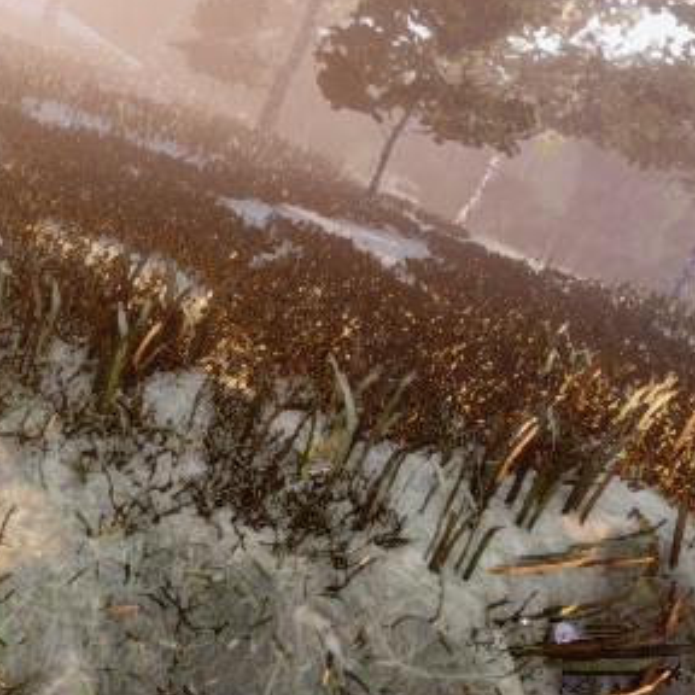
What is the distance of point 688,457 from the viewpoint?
12.1 metres

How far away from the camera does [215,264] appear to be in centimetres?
1110

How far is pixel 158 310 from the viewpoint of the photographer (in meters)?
8.65

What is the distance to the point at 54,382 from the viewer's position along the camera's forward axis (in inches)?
257

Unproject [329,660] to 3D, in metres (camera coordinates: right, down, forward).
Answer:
(-0.16, 1.90, 4.93)

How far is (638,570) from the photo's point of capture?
343 inches

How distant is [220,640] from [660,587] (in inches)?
205

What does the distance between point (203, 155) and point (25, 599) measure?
25569 mm

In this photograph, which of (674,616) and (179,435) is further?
(674,616)

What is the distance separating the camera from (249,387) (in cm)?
757

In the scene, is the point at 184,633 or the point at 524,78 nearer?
the point at 184,633

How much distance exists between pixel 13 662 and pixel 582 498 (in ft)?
20.3

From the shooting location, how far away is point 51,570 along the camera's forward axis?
4.51m

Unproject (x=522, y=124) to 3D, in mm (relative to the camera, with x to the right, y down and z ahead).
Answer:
(5078, -6859, 24349)

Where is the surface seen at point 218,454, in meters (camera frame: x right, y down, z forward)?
(-1.08, 0.85, 6.20)

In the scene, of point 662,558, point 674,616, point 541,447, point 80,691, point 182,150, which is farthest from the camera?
point 182,150

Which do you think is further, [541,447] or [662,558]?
[541,447]

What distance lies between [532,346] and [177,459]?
8004 mm

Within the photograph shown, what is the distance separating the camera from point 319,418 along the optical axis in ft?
27.3

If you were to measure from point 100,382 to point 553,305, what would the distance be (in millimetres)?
15688

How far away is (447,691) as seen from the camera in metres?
5.42

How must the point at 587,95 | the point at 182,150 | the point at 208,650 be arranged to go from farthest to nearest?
the point at 587,95, the point at 182,150, the point at 208,650

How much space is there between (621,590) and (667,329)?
887 inches
